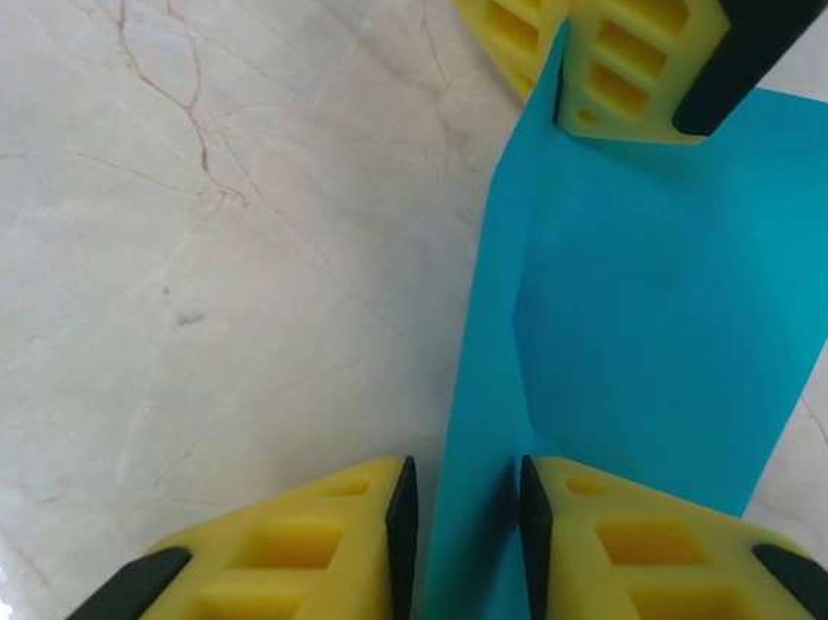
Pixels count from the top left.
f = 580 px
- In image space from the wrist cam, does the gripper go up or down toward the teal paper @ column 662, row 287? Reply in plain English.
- Direction: up.
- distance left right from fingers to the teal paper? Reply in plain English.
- I'd say 4.1 cm to the right.
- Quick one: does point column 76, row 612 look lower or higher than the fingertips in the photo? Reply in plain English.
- In the photo, point column 76, row 612 appears lower than the fingertips.
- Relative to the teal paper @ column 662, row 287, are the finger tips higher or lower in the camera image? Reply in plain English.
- In the camera image, the finger tips appear lower than the teal paper @ column 662, row 287.
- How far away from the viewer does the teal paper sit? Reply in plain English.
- 12.2 cm.
